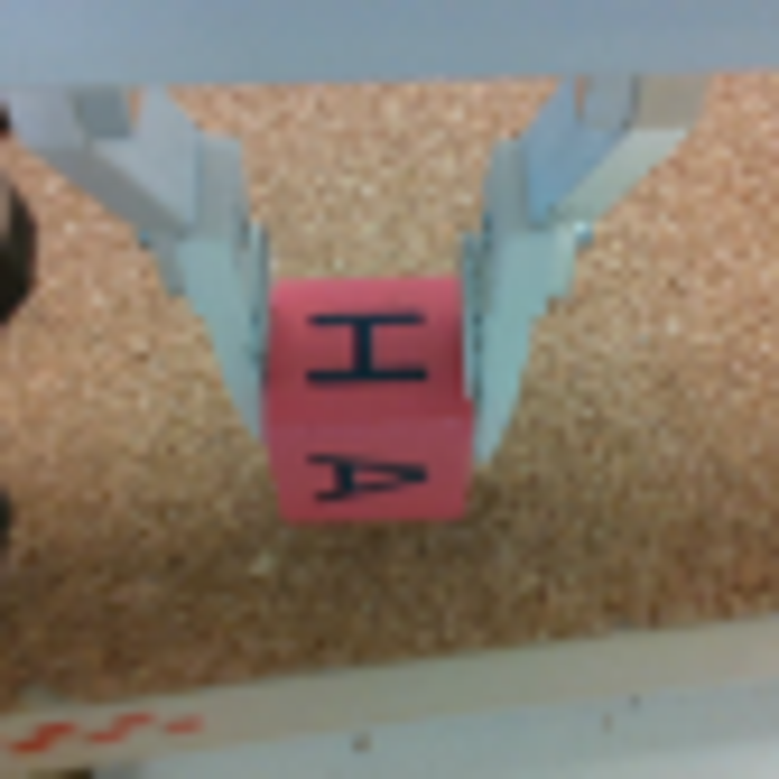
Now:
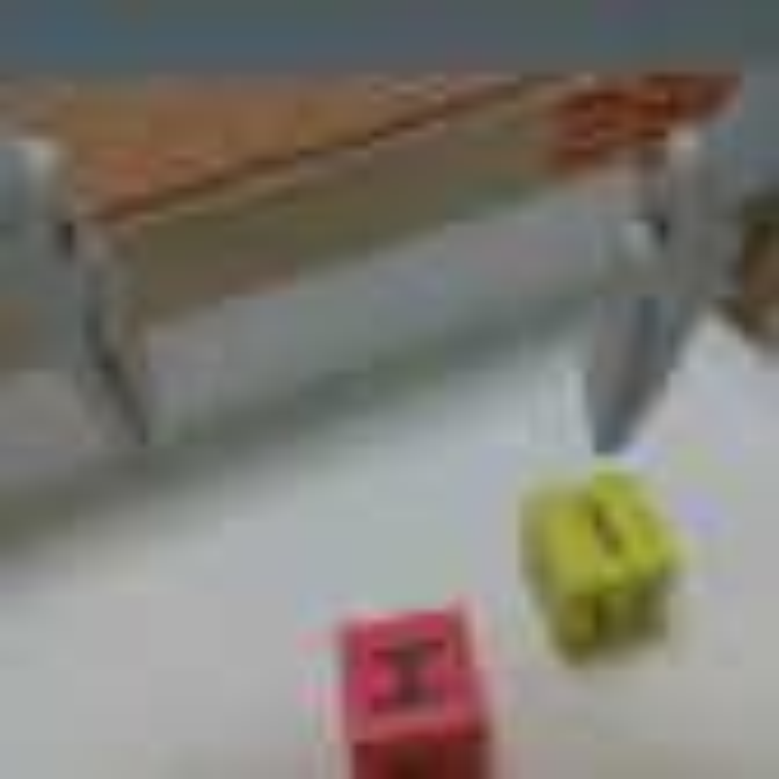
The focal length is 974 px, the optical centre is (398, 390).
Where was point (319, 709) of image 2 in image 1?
out of view
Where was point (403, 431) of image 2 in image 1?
out of view
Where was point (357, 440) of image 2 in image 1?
out of view
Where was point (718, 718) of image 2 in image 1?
out of view
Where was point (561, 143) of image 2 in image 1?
out of view
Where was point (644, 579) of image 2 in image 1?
out of view
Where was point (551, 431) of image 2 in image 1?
out of view
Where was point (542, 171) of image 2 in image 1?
out of view
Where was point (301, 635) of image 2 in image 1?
out of view
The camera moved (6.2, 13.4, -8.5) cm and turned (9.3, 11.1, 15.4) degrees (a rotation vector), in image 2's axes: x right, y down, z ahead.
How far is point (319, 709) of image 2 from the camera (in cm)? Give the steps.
Match in image 1: out of view, so can't triangulate
Depth ~ 27.3 cm
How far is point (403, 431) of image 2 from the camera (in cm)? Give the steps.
Match in image 1: out of view, so can't triangulate
Depth ~ 33.9 cm
